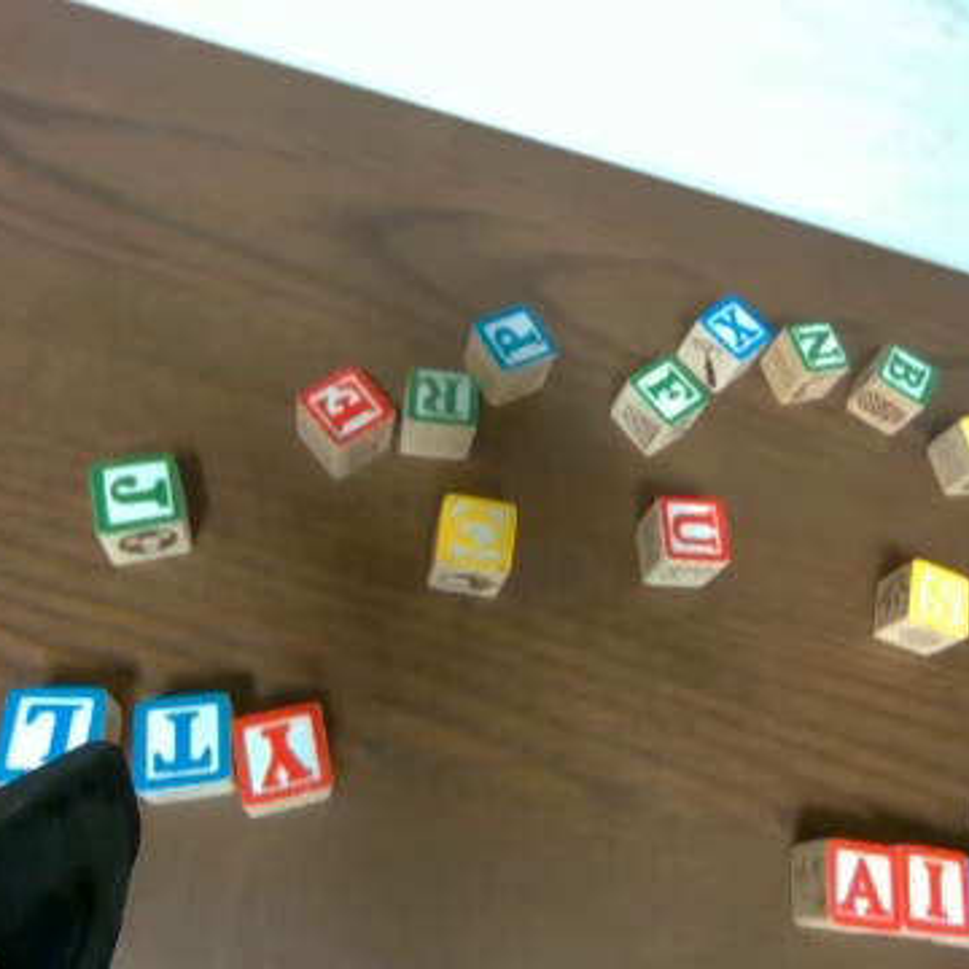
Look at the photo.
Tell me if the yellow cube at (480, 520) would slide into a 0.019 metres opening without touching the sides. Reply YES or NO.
NO

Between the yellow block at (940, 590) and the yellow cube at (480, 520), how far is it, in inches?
about 8.3 inches

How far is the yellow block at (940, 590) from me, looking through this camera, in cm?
about 39.2 centimetres

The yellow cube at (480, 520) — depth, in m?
about 0.353 metres

